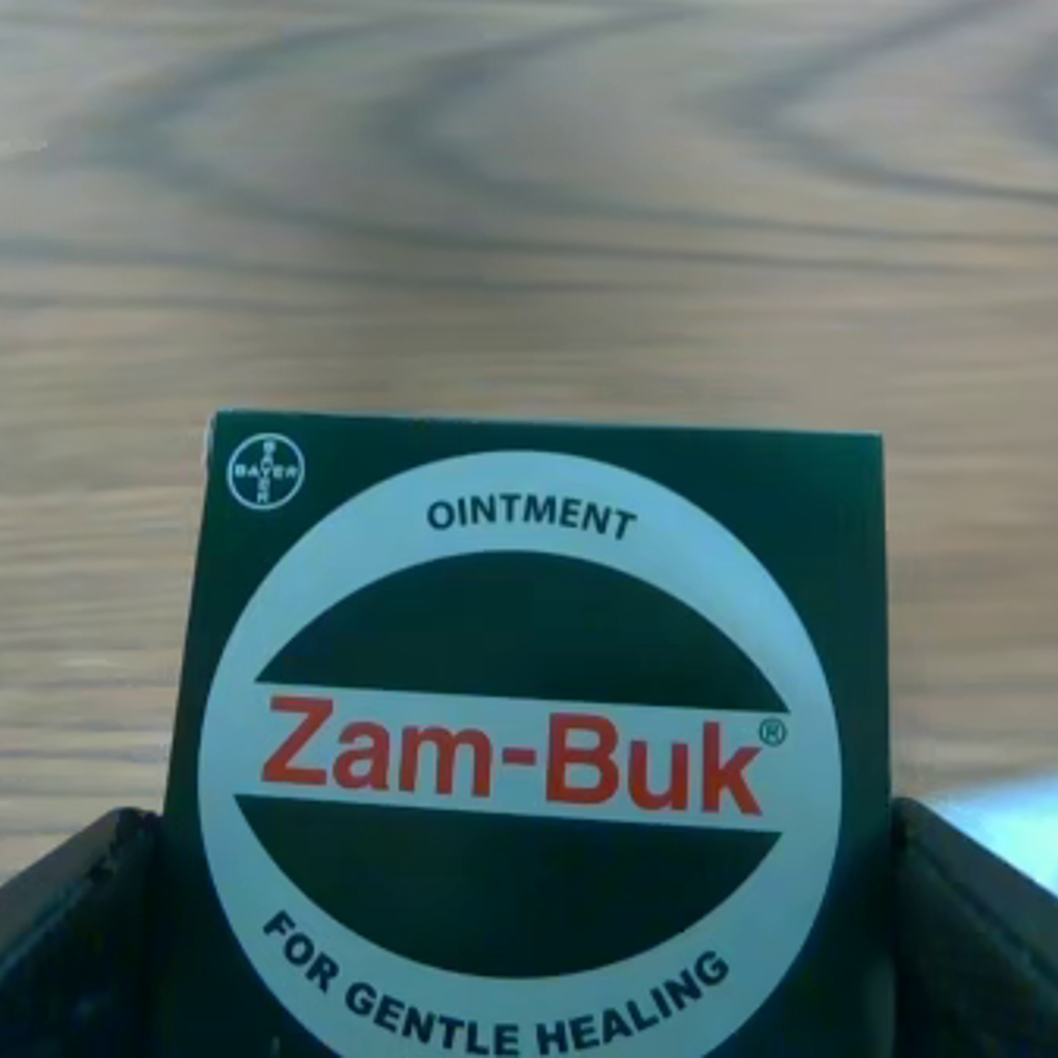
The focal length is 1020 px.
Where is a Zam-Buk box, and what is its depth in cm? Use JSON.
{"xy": [529, 802], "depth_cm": 8.2}
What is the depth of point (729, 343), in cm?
30.8
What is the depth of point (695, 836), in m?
0.081
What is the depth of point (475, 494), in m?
0.089
